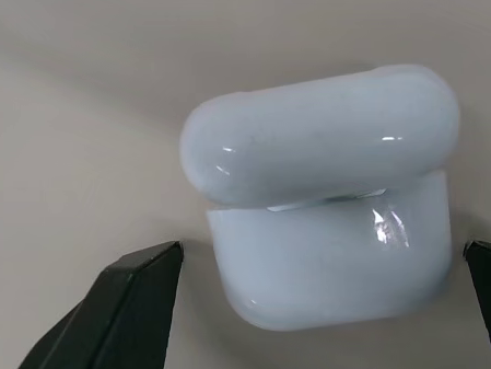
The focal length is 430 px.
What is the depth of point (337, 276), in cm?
8.7
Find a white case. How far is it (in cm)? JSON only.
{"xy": [328, 206], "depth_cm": 8.5}
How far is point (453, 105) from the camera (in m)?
0.074
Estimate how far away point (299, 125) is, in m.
0.069
